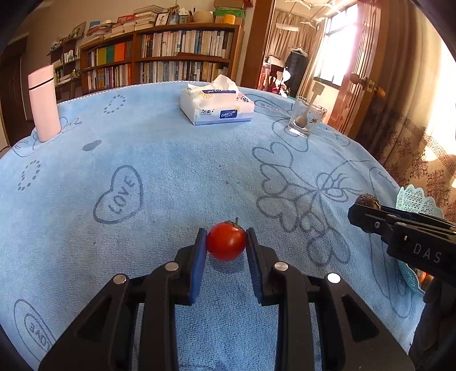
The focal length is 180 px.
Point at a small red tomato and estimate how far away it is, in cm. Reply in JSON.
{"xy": [225, 241], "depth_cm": 10.8}
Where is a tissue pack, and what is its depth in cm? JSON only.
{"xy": [219, 102], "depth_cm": 28.2}
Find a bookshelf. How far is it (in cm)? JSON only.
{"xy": [230, 62], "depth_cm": 91.6}
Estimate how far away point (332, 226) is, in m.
0.178
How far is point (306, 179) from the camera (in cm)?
23.1
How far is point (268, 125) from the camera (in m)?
0.334
